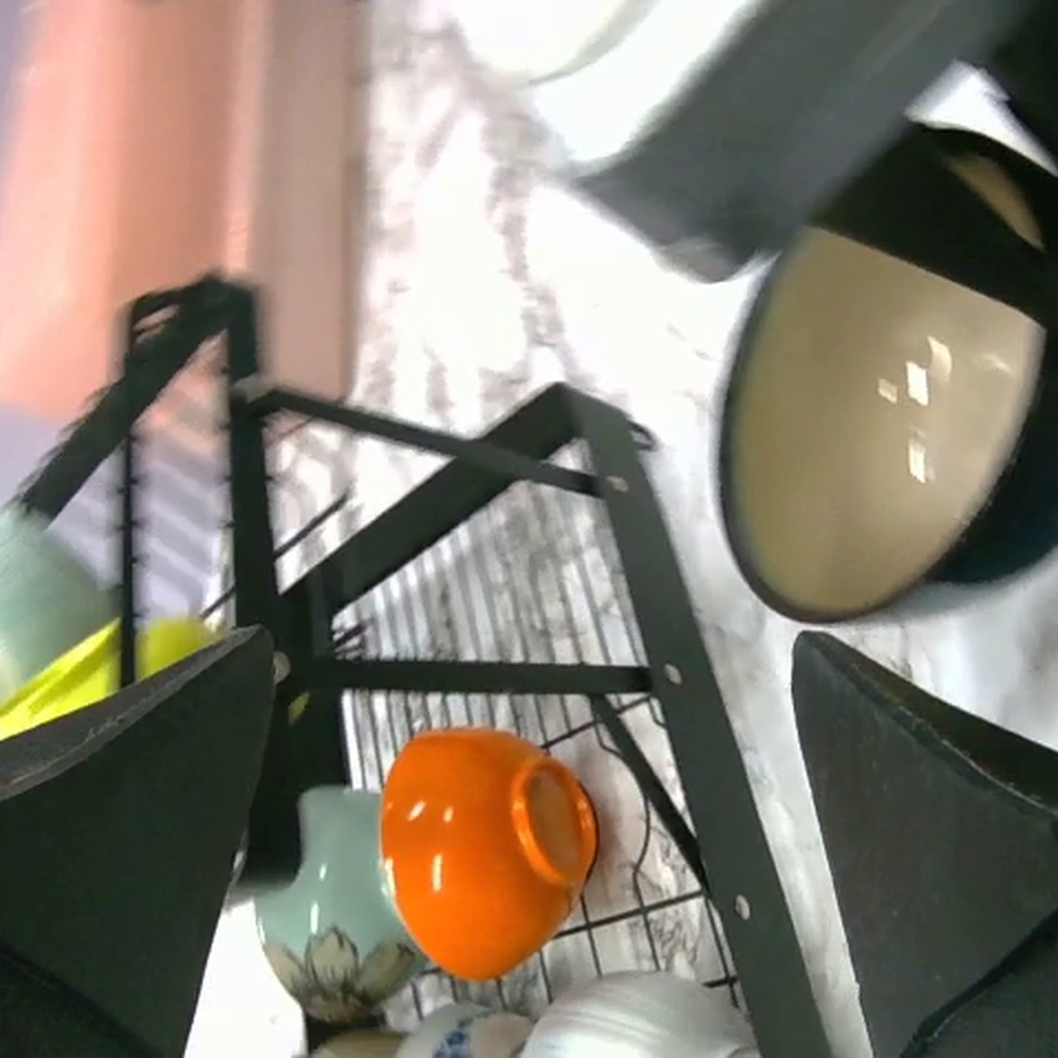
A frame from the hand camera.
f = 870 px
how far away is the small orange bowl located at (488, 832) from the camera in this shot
14.4 inches

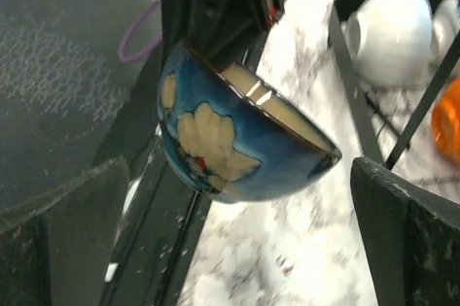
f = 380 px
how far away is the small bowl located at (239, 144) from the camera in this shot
7.3 inches

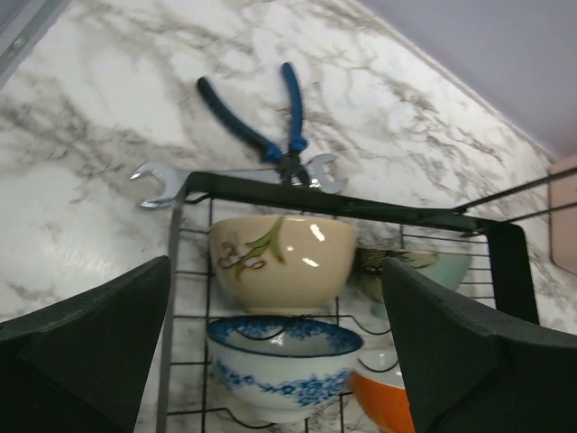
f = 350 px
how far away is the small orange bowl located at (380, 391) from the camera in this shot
10.6 inches

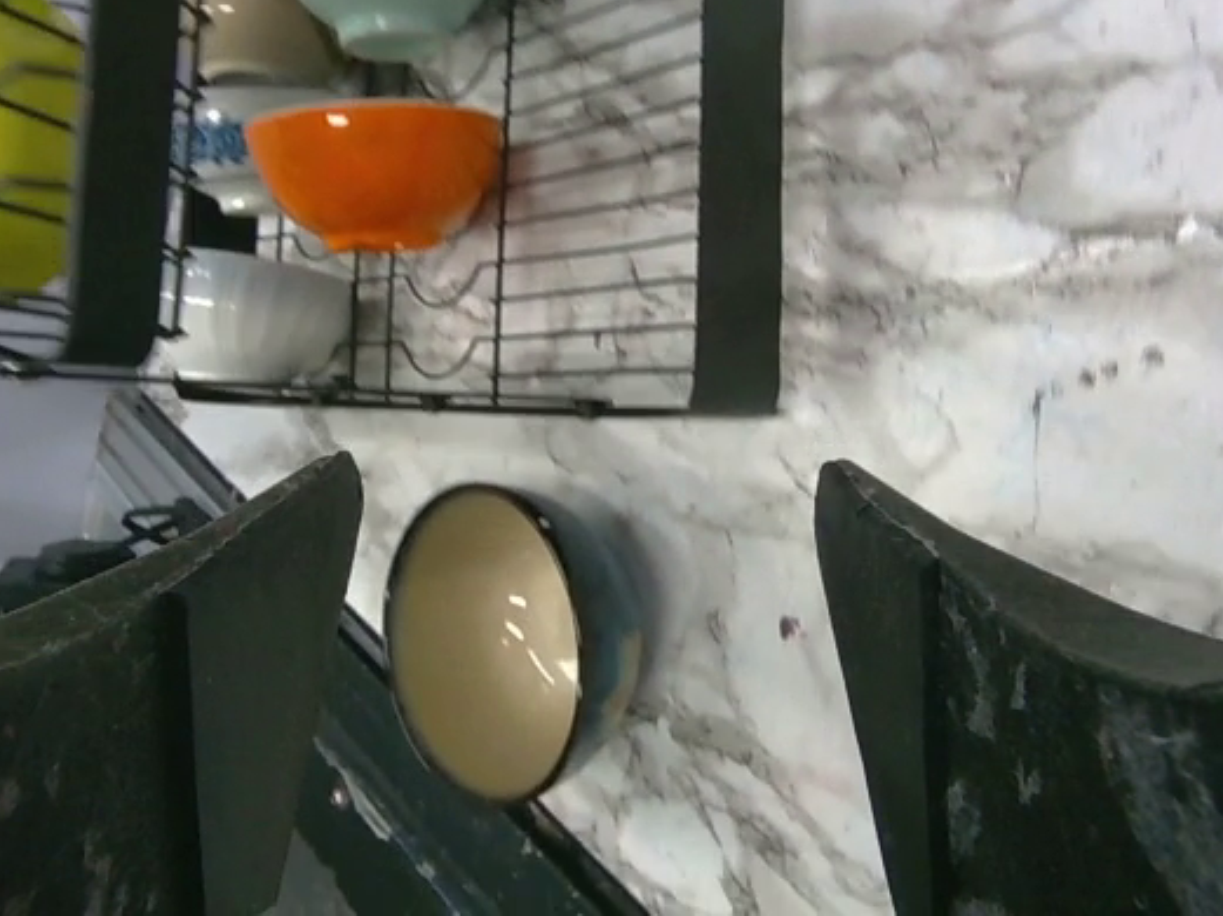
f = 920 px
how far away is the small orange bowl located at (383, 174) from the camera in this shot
15.4 inches

